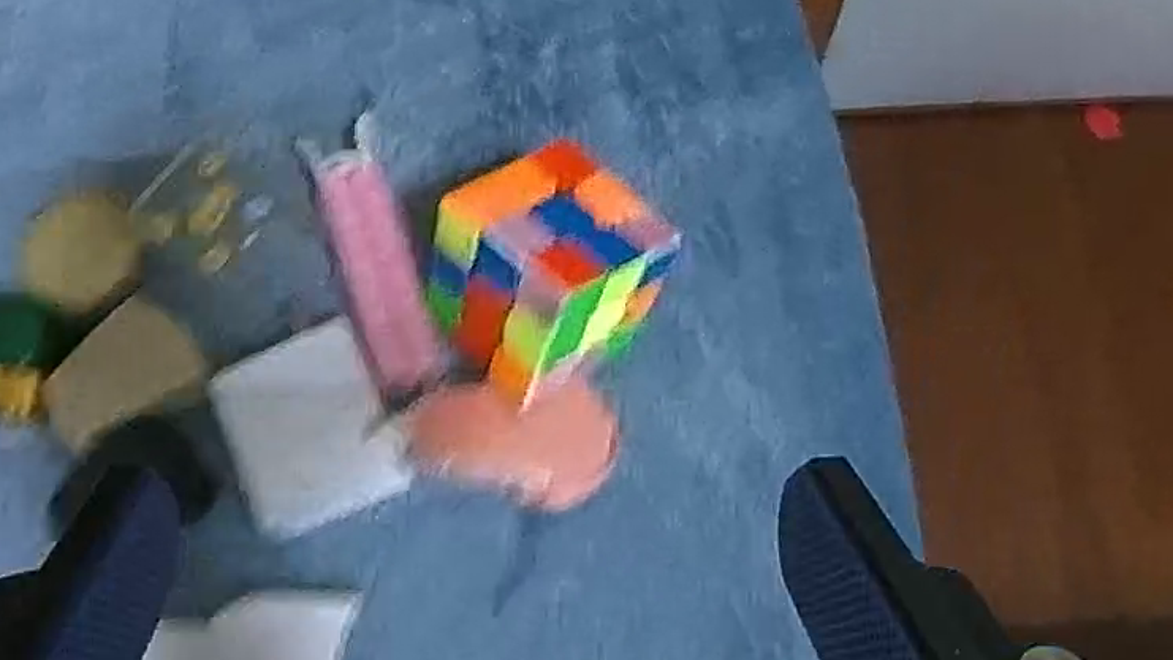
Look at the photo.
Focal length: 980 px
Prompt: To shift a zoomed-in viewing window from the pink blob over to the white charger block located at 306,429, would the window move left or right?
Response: Left

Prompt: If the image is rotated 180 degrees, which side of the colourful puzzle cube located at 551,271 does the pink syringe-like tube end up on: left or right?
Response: Right

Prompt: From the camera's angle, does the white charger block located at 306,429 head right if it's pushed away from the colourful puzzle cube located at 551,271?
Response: No

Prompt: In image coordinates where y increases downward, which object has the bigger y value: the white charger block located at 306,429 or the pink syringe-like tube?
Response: The white charger block

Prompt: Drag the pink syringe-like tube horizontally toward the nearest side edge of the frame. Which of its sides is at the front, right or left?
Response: Left

